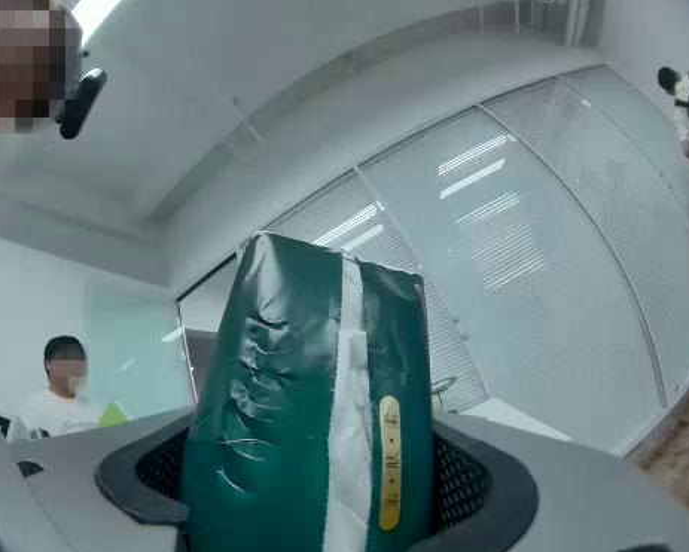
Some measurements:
Q: So is the packet near column 274, row 405 further from the camera than 0.029 m, would you say?
A) No B) Yes
A: B
Q: Distance of the spot at pixel column 185, row 256 from the lens?
A) 0.9 m B) 1.9 m
A: B
Q: Is the spot at pixel column 145, row 240 less than 3.7 m from the camera?
A) No B) Yes
A: B
Q: From this vantage point, how far off is the spot at pixel column 384, row 165?
A) 3.2 m B) 1.5 m
A: B
Q: What is the depth value of the spot at pixel column 360, row 98?
A) 8.0 m B) 1.8 m C) 4.9 m D) 3.0 m
A: B
Q: Where along the depth axis is the spot at pixel column 316, row 231, counting from the camera?
A) 1.6 m B) 0.9 m
A: A
Q: Distance of the spot at pixel column 319, row 168 from the lens?
A) 1.7 m B) 1.0 m
A: A
